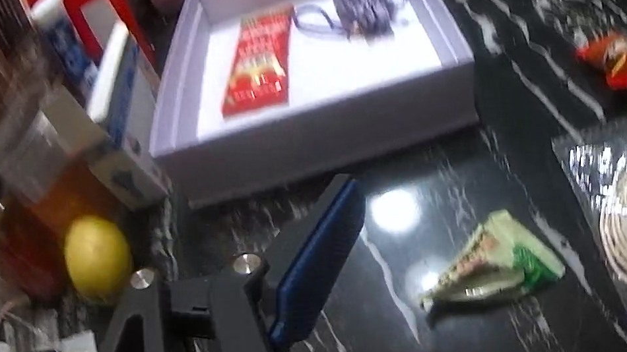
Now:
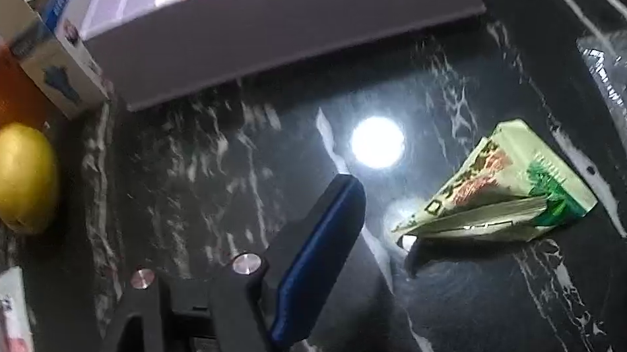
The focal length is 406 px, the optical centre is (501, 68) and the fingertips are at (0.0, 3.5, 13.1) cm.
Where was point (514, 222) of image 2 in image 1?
[502, 288]
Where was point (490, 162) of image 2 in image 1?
[482, 245]
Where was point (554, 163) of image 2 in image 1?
[533, 241]
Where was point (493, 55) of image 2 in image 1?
[485, 157]
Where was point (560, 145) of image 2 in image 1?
[539, 227]
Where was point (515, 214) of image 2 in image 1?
[502, 282]
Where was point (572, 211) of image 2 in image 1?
[547, 277]
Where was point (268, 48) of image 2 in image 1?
[308, 160]
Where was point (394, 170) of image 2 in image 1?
[414, 253]
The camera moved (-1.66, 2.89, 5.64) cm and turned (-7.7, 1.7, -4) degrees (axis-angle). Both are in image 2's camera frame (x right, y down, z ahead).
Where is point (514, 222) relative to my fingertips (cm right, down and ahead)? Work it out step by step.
In image 1: (502, 288)
Lens distortion: too large to triangulate
Depth by eye ~ 13.8 cm
Right of the camera ~ 0.5 cm
Down from the camera ~ 5.5 cm
From the fingertips = (right, down, depth) - fingertips = (0.5, 5.5, 13.8) - (0.0, 3.5, 13.1) = (0.5, 2.0, 0.7) cm
Would the fingertips close on that exact spot? no
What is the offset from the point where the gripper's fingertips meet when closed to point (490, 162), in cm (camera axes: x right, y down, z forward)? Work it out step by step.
In image 1: (482, 245)
Lens distortion: small
Without the rotation = (482, 245) rotated by (7.7, -1.7, 4) degrees = (461, 182)
Disparity in x = 461 - 490 = -29 px
Pixels from centre = 461 - 501 = -40 px
Depth = (focal length * move right - pixels from centre * move ahead) / disparity = (406 * (-1.66) - (-40) * 5.64) / (-29) = (-673.96 - (-225.6)) / (-29) = -448.36 / (-29) = 15.5 cm
Right of the camera = (x - centre x) * depth / focal length = (490 - 501) * 15.5 / 406 = -0.4 cm
Down from the camera = (y - centre y) * depth / focal length = (162 - 68) * 15.5 / 406 = 3.6 cm
From the fingertips = (right, down, depth) - fingertips = (-0.4, 3.6, 15.5) - (0.0, 3.5, 13.1) = (-0.4, 0.1, 2.4) cm
Would the fingertips close on that exact spot? no
